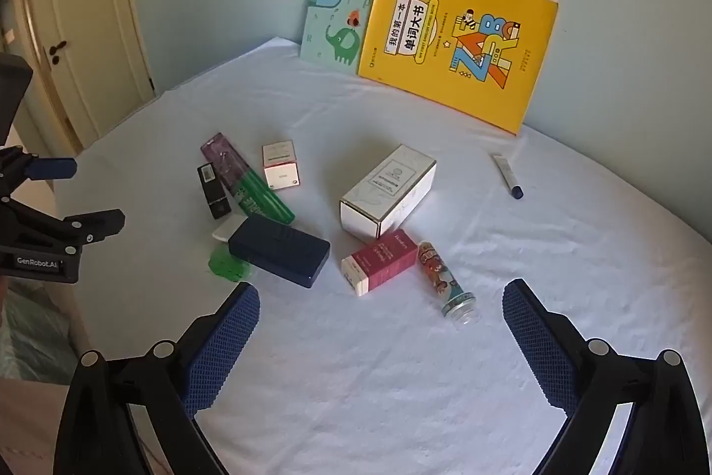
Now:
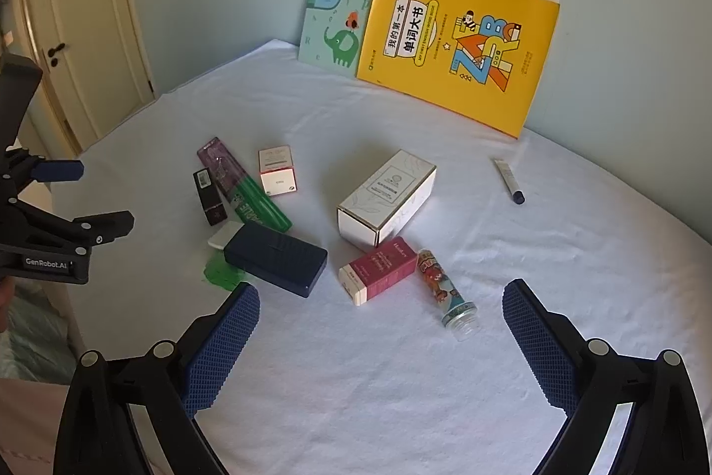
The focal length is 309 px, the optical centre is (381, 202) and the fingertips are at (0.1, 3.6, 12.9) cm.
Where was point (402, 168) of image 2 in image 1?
[403, 162]
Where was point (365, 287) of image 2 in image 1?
[367, 278]
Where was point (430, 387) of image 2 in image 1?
[430, 376]
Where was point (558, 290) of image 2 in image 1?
[555, 281]
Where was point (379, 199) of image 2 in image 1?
[381, 191]
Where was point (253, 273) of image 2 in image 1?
[257, 264]
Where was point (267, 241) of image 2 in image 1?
[271, 233]
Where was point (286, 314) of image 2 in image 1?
[289, 303]
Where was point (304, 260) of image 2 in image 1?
[307, 252]
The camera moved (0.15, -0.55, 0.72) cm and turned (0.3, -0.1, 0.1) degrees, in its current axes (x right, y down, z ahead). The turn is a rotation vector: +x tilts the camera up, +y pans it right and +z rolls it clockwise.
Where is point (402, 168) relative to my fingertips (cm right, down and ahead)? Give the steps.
Same point in image 1: (403, 162)
Lens distortion: small
Corrected for the turn = (403, 162) rotated by (-0.3, 0.1, -0.1) degrees = (403, 164)
Shift in y = 164 − 168 = -4 px, too small to triangulate
Estimated depth ≈ 31.1 cm
Right of the camera = (x − centre x) × depth / focal length = (402 − 381) × 31.1 / 309 = 2.1 cm
Down from the camera = (y − centre y) × depth / focal length = (168 − 202) × 31.1 / 309 = -3.4 cm
Offset = (right, down, depth) − fingertips = (2.1, -3.4, 31.1) − (0.1, 3.6, 12.9) = (2.0, -7.0, 18.2) cm
Is that point where the fingertips would close? no
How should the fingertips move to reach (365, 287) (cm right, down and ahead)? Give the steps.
Same point in image 1: (367, 278)
Lens distortion: small
Corrected for the turn = (367, 278) rotated by (-0.3, 0.1, -0.1) degrees = (368, 280)
Shift in y = 280 − 287 = -7 px, too small to triangulate
Estimated depth ≈ 24.2 cm
Right of the camera ≈ -1.2 cm
Down from the camera ≈ 6.8 cm
Offset = (right, down, depth) − fingertips = (-1.2, 6.8, 24.2) − (0.1, 3.6, 12.9) = (-1.3, 3.2, 11.3) cm
Is that point where the fingertips would close? no
